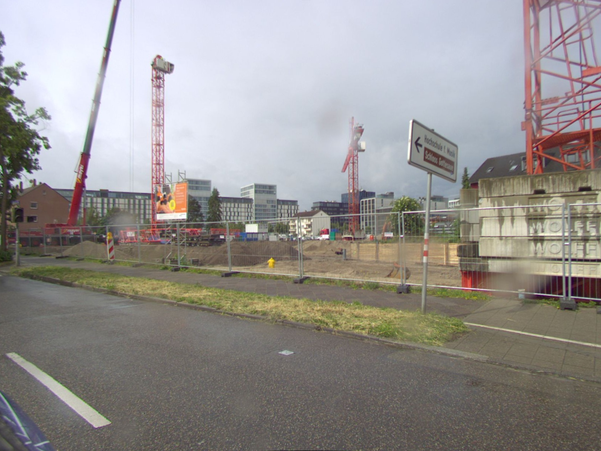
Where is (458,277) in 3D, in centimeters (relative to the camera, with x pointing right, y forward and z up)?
(1274, 3005, -406)

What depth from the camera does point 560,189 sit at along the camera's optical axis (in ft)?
29.1

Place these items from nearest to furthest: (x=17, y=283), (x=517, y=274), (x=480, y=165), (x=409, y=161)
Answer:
(x=409, y=161)
(x=517, y=274)
(x=17, y=283)
(x=480, y=165)

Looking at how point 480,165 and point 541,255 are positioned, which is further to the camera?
point 480,165

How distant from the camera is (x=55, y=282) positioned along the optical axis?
14.0 m

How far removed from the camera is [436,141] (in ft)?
20.8

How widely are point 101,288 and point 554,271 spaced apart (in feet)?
40.6

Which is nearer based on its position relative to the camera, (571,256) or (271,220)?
(571,256)

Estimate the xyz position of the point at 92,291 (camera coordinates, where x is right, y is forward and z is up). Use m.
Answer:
(-6.42, 11.72, -1.98)

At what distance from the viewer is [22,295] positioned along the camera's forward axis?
10.5 meters

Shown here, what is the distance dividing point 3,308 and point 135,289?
116 inches

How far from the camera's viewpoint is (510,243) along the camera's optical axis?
9.59 metres

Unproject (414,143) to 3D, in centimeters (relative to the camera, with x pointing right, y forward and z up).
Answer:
(180, 586, 126)

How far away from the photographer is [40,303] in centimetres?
915

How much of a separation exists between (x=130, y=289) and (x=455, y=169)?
29.2ft

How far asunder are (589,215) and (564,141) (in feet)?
12.1

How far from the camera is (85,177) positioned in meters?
72.7

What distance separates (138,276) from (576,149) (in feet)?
50.9

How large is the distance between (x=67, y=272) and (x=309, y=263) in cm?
3399

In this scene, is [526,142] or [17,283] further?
[17,283]

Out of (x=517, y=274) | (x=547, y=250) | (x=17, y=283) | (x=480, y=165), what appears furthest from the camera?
(x=480, y=165)

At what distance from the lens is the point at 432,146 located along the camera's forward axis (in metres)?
6.28

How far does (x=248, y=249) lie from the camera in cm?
5117
